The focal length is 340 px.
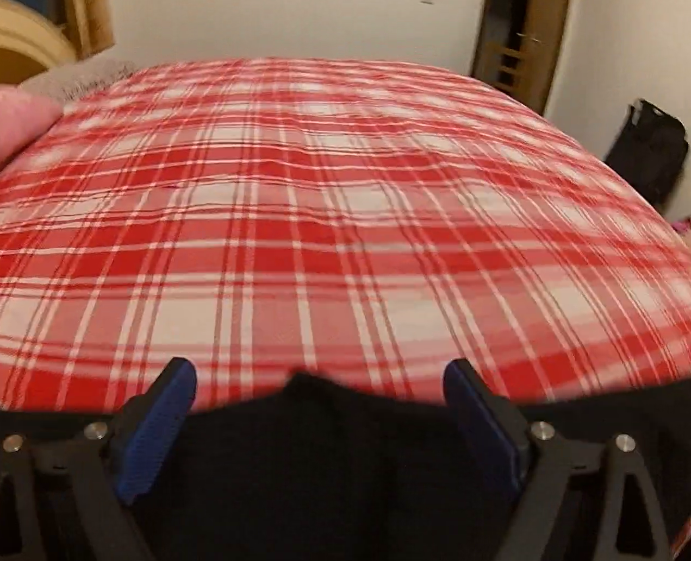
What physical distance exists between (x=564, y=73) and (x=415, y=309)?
121.59 inches

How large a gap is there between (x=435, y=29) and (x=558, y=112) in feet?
4.383

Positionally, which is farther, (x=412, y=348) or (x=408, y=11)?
(x=408, y=11)

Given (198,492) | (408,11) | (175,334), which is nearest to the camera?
(198,492)

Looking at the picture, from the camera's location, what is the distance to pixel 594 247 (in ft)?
1.143

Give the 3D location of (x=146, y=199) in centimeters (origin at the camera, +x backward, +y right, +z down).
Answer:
(-29.9, -20.9, -8.5)

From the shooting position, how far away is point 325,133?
0.475m

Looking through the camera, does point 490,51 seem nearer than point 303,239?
No

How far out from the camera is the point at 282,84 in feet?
2.246

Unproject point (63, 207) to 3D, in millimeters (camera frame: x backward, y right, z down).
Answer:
(-276, -325, -84)

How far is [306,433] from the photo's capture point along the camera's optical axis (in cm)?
14.5

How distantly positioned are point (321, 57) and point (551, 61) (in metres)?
2.003

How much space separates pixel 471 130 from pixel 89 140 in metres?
0.703

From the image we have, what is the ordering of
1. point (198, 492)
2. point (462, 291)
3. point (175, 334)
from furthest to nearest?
point (462, 291) > point (175, 334) > point (198, 492)

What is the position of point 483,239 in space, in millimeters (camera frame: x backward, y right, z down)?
(-320, 142, -41)

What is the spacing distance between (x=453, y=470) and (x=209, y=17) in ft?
6.429

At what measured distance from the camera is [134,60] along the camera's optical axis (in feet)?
3.845

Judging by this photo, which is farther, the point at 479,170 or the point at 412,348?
the point at 479,170

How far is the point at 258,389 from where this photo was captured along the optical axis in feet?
0.589

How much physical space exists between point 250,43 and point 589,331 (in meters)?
1.944

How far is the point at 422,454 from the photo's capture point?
0.485ft

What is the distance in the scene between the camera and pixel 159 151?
14.91 inches

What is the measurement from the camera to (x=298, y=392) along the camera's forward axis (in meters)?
0.159
